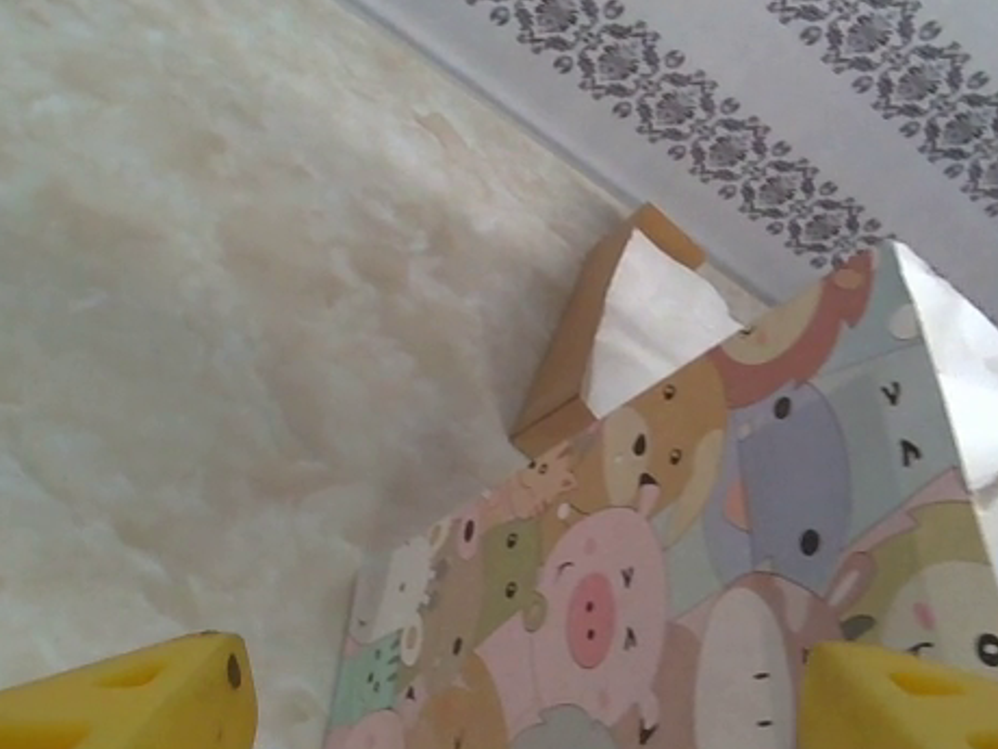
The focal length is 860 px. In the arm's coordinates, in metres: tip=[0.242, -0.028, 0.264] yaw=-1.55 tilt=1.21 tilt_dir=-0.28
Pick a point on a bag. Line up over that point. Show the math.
Bag: at (710, 600)
Going straight down, the gripper lands: below the image
Gap right in the image ≈ 0.096 m
Gap up in the image ≈ 0.050 m
Image right, in the arm's axes = (cos(yaw), sin(yaw)) = (cos(-1.55), sin(-1.55)) = (0.021, -1.000)
Image up, in the arm's axes = (-sin(yaw), cos(yaw)) = (1.000, 0.021)
Move = gap right × image right + gap up × image up = 0.096 × (0.021, -1.000) + 0.050 × (1.000, 0.021) = (0.052, -0.095) m
New position = tip + move = (0.242, -0.028) + (0.052, -0.095) = (0.294, -0.123) m
Length of the move = √(0.052² + (-0.095)²) = 0.108 m
Lined up to begin with (within 0.02 m)? 0.108 ≥ 0.02, so no
